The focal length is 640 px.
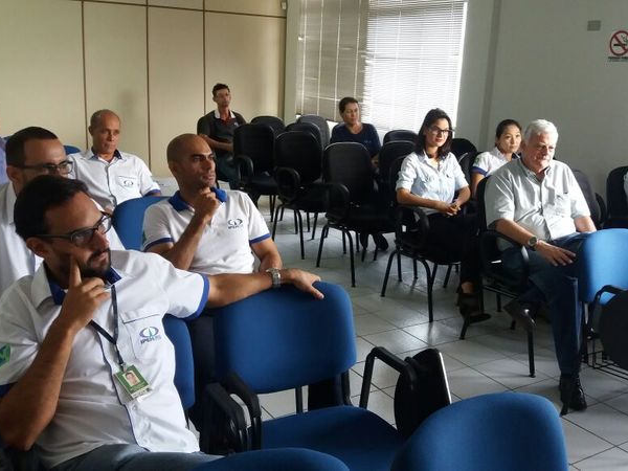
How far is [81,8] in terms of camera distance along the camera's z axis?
25.4 ft

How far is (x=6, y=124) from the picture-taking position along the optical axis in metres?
7.61

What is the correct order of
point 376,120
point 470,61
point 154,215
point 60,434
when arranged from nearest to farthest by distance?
point 60,434
point 154,215
point 470,61
point 376,120

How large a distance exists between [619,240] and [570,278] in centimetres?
28

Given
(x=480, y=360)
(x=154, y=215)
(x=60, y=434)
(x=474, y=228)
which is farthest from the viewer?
(x=474, y=228)

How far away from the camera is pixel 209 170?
2.56 metres

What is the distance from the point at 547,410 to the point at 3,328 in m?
1.20

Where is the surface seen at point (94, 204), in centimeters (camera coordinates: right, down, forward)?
(-53, -7, 156)

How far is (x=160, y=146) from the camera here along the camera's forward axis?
8631mm

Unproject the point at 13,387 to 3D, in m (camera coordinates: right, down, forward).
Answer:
(-0.66, 0.33, 1.41)

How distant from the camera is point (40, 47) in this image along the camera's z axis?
759cm

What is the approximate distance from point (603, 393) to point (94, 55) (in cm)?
704

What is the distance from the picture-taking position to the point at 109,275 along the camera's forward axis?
159cm

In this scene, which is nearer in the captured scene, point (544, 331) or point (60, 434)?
point (60, 434)

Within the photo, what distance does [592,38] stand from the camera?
4.79m

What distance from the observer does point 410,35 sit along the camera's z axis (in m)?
6.73

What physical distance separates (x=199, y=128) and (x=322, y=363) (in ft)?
17.4

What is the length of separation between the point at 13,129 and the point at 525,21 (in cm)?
588

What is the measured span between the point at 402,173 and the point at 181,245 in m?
2.14

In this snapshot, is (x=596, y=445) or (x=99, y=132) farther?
(x=99, y=132)

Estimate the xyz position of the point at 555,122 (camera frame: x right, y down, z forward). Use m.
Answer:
(1.97, -0.92, 5.16)

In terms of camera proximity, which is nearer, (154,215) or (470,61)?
(154,215)

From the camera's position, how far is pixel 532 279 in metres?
3.27
